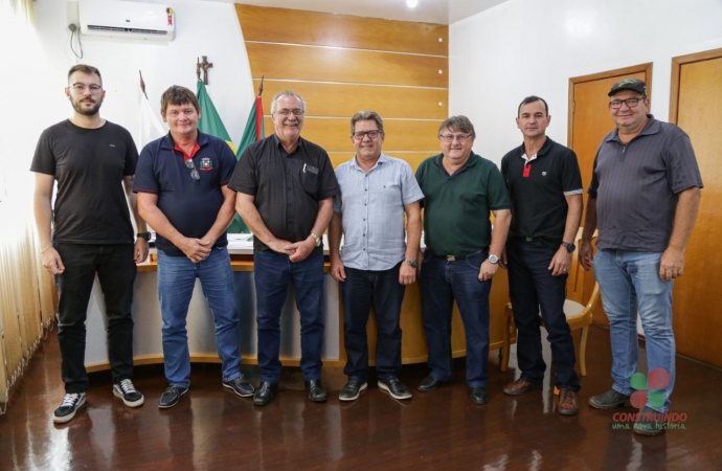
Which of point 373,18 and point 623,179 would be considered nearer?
point 623,179

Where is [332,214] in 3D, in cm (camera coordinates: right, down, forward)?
(-14, -11, 265)

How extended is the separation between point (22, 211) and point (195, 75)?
6.19ft

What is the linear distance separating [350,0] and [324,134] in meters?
1.22

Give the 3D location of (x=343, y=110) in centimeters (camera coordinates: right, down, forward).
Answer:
(-17, -123, 522)

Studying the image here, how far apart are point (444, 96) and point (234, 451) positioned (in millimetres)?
4355

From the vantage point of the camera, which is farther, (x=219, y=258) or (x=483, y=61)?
(x=483, y=61)

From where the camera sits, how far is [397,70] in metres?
5.41

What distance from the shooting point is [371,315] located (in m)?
2.95

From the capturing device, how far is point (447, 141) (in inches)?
102

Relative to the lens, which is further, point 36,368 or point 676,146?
point 36,368

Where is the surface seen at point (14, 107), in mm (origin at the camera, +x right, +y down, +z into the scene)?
(-2216, -819, 3396)

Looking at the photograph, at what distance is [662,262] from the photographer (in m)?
2.29

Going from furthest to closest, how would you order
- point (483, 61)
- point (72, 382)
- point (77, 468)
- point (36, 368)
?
point (483, 61)
point (36, 368)
point (72, 382)
point (77, 468)

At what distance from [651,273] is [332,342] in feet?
5.40

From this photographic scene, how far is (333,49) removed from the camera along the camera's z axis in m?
5.14

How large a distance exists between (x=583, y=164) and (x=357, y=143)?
7.62 feet

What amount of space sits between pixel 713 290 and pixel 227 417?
9.70ft

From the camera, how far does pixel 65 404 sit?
258 cm

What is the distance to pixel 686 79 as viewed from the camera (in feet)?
10.9

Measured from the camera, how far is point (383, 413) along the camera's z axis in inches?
103

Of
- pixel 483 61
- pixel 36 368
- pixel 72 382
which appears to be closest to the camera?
pixel 72 382

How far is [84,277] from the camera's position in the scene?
2.54 m
